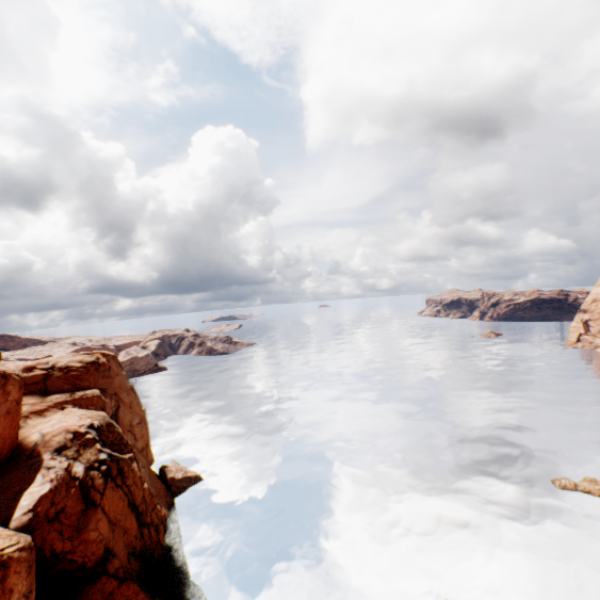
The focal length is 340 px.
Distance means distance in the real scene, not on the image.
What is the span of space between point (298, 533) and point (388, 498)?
12.2 m

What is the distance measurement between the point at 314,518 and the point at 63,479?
89.5 feet

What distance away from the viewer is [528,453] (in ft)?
171

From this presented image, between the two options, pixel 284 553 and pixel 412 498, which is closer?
pixel 284 553

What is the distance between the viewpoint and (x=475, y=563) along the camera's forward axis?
3358cm

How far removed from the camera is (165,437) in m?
66.4

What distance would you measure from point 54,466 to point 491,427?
62.9 meters

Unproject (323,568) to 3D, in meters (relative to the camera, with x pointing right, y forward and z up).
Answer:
(2.12, 33.84, -25.67)

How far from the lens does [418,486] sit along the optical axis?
4577 cm

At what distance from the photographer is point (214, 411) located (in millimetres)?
78503

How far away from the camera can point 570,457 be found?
50.2 m

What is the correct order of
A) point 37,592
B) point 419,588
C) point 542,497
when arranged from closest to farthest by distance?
point 37,592, point 419,588, point 542,497

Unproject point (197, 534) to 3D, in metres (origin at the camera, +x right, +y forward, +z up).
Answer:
(-11.75, 39.50, -26.68)

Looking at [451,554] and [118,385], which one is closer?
[451,554]

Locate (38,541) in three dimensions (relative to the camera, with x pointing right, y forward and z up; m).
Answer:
(-17.78, 23.16, -16.45)

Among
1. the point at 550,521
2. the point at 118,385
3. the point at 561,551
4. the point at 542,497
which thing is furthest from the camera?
the point at 118,385

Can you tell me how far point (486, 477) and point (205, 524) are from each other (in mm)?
36093

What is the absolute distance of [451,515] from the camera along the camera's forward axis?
40.2 meters

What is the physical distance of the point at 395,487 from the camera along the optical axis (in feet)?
151

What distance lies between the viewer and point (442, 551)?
35.1m

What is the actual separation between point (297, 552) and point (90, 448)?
23.1 meters

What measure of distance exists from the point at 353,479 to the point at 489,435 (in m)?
25.8

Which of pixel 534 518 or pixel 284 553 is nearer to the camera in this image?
pixel 284 553
